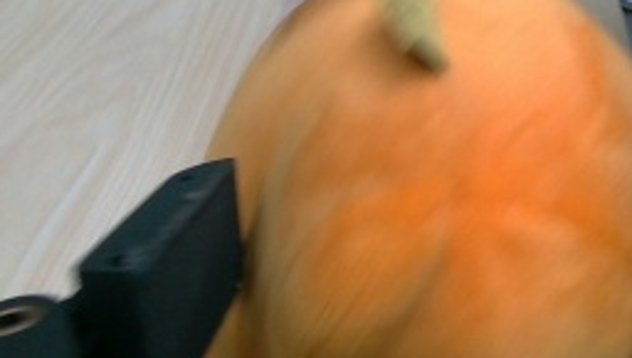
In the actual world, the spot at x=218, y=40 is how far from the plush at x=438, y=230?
Just about 204 mm.
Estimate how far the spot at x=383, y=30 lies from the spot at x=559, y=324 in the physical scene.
Somewhere around 62 mm.
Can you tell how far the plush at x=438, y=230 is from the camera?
The depth is 77 mm.
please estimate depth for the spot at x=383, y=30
Depth: 103 mm.
